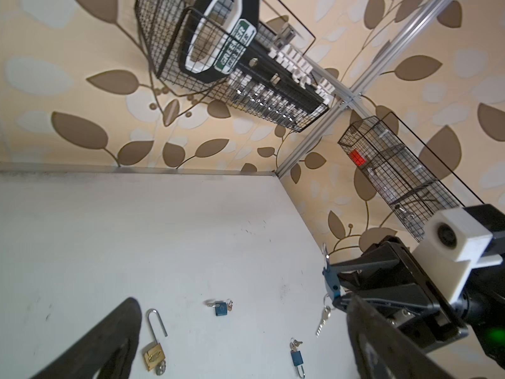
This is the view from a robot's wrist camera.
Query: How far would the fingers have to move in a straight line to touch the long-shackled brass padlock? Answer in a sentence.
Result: From the fingertips, the distance to the long-shackled brass padlock comes to 37.5 centimeters.
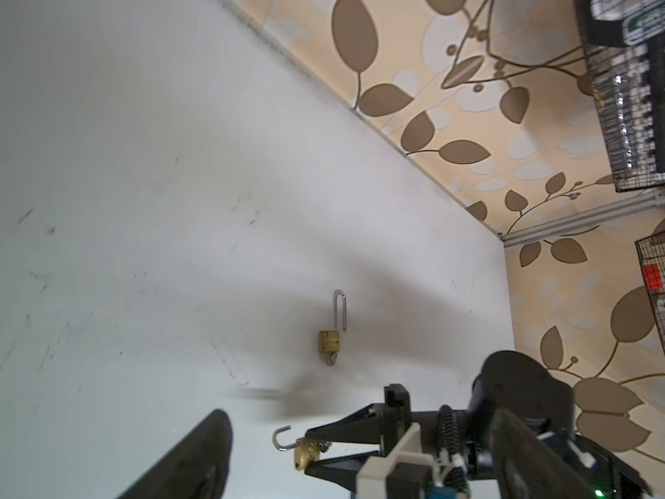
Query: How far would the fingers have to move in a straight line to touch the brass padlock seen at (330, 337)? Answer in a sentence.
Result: From the fingertips, the distance to the brass padlock seen at (330, 337) comes to 30.0 centimeters.
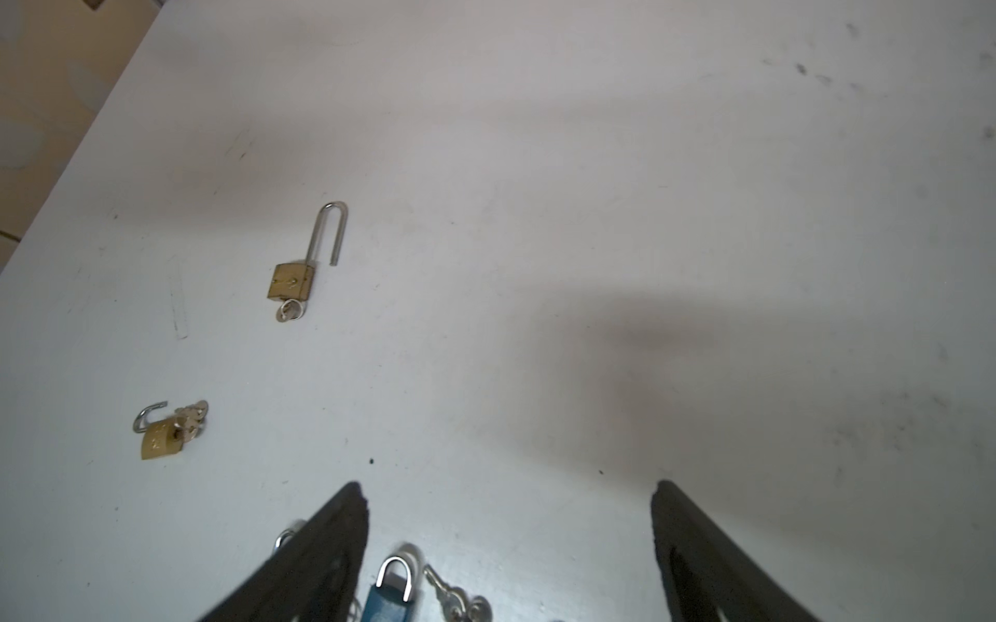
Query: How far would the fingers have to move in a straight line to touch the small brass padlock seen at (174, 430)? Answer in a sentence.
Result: From the fingertips, the distance to the small brass padlock seen at (174, 430) comes to 29.8 centimeters.
